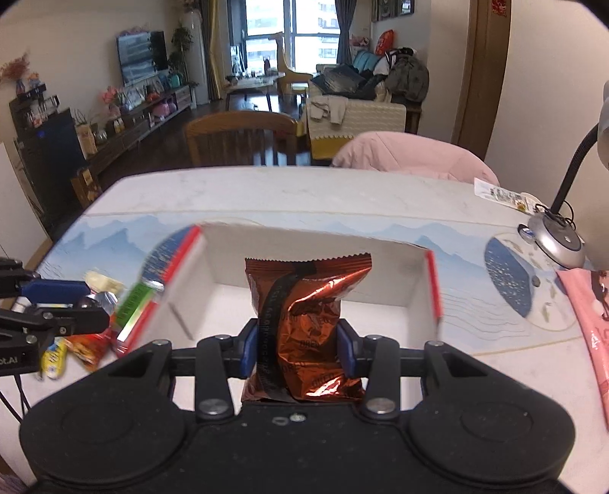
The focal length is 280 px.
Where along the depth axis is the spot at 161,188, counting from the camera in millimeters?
613 millimeters.
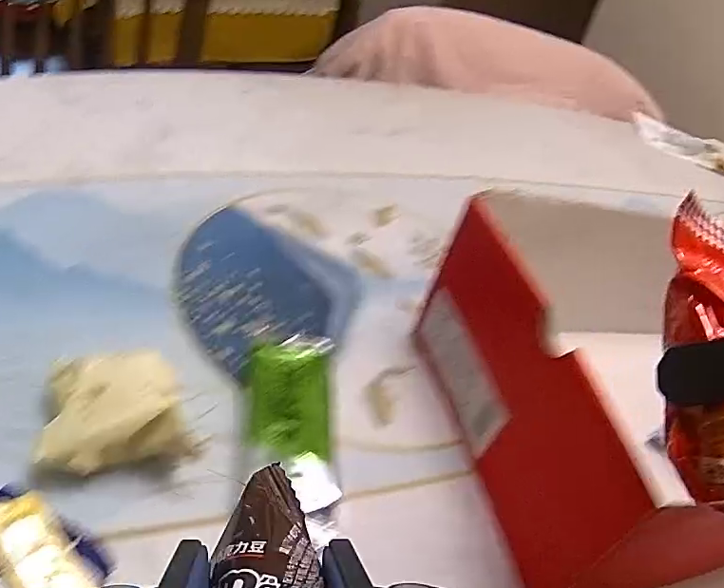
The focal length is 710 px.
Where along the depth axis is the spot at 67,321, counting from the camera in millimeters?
385 millimeters.
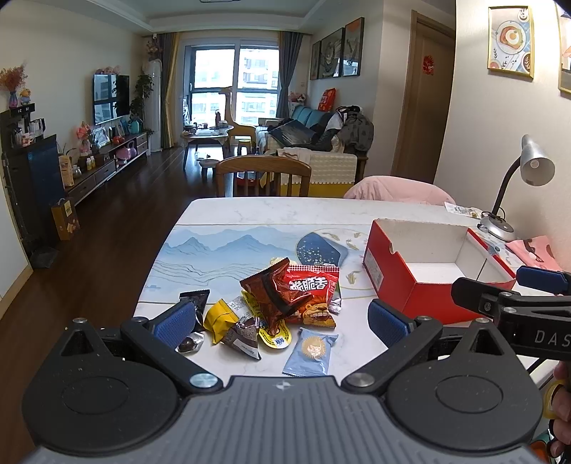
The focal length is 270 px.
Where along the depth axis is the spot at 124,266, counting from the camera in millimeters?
1593 millimeters.
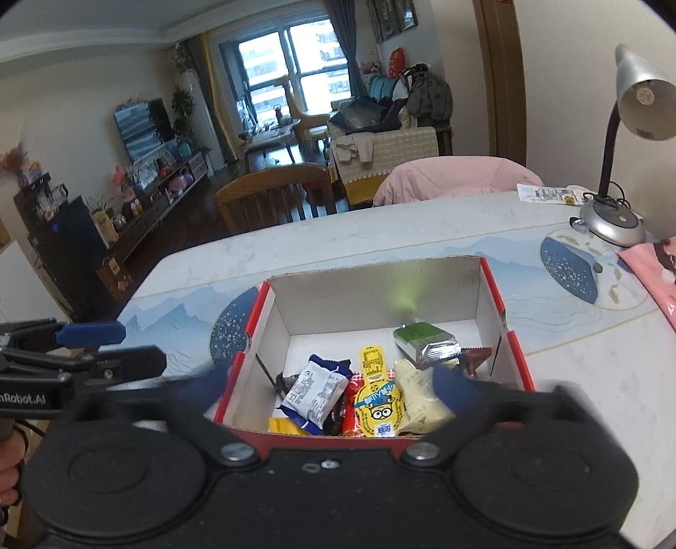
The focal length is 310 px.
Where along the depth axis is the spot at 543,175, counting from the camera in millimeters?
940 millimeters.
